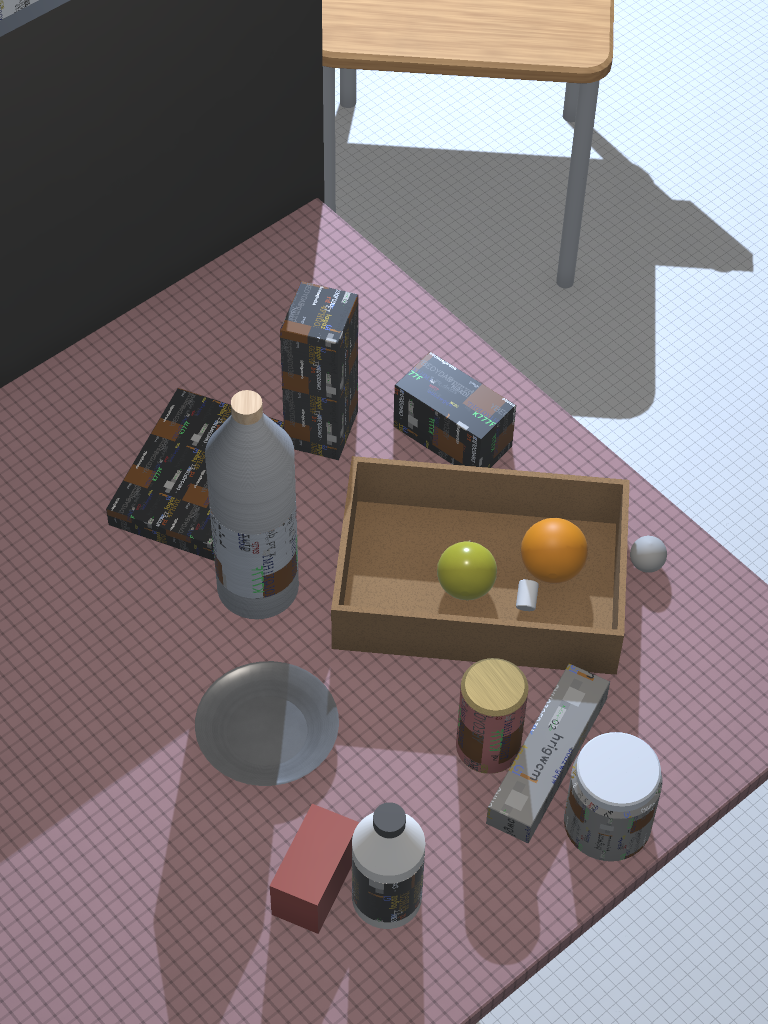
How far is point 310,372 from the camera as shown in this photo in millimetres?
2239

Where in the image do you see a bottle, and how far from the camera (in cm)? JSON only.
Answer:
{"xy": [253, 511], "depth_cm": 206.7}

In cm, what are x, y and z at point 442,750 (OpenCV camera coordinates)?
(6.0, 24.3, 213.2)

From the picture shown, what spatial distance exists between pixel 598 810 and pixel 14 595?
26.70 inches

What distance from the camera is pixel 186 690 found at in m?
2.170

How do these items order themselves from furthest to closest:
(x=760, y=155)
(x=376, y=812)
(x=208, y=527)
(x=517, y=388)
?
(x=760, y=155)
(x=517, y=388)
(x=208, y=527)
(x=376, y=812)

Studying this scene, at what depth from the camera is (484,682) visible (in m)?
2.038

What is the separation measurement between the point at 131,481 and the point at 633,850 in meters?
0.680

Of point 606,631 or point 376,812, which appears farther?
point 606,631

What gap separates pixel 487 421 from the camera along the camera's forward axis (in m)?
2.290

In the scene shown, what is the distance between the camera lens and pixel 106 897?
203.1cm

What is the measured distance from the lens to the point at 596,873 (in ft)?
6.736

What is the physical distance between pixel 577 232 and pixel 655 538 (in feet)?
3.541

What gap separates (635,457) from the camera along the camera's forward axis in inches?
123.02

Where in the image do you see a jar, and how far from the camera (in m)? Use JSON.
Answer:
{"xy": [613, 796], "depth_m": 1.974}

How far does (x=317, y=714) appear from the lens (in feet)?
7.030

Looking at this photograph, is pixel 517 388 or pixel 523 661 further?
pixel 517 388

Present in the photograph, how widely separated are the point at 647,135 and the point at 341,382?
1.453 m

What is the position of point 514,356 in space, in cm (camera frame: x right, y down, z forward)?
(20.2, -24.1, 323.8)
